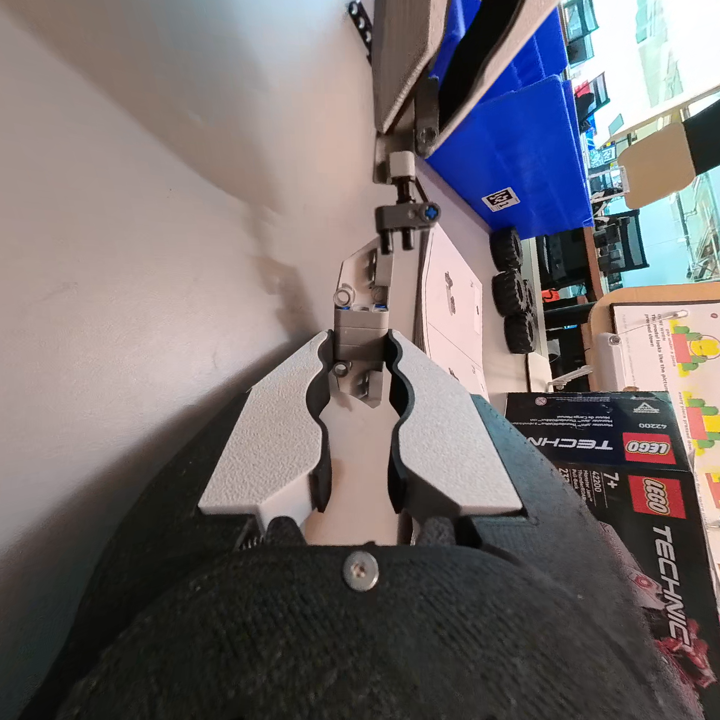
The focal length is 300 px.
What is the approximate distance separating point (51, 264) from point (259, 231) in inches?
2.81

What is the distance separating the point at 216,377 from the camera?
0.367ft

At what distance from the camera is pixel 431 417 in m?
0.085

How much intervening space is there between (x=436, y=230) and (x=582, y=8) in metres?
4.354

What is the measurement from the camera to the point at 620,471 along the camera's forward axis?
25.5cm

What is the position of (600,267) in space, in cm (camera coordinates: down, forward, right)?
(-46.9, 152.5, 121.3)

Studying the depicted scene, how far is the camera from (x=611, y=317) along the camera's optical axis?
38.5cm

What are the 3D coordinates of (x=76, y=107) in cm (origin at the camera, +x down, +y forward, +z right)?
(-7.5, 9.0, -8.5)

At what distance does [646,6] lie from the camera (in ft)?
13.273

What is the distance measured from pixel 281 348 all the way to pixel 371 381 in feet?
0.140

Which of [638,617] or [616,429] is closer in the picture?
[638,617]

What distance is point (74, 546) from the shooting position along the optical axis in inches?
3.10

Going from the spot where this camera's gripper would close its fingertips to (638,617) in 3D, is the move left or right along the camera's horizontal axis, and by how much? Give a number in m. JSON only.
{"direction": "right", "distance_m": 0.044}

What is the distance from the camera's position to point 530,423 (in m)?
0.328

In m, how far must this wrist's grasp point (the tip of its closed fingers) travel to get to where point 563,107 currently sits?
0.228

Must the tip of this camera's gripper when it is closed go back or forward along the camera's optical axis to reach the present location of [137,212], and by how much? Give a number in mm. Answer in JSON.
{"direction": "back", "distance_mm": 53}

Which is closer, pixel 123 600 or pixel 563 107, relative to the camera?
pixel 123 600

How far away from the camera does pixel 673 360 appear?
1.168 ft

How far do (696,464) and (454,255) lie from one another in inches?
13.89

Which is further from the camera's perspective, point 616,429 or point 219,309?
point 616,429

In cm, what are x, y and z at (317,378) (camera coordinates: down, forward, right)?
(0.6, 10.0, -1.4)

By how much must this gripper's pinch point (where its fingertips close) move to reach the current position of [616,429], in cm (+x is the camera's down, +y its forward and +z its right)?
(7.8, 12.7, 23.7)

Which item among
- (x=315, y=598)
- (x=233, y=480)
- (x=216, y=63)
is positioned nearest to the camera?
(x=315, y=598)

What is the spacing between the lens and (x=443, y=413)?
87 millimetres

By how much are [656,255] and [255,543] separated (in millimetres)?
6821

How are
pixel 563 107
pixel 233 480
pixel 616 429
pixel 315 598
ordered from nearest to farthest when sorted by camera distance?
pixel 315 598 < pixel 233 480 < pixel 563 107 < pixel 616 429

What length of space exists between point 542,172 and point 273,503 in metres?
0.363
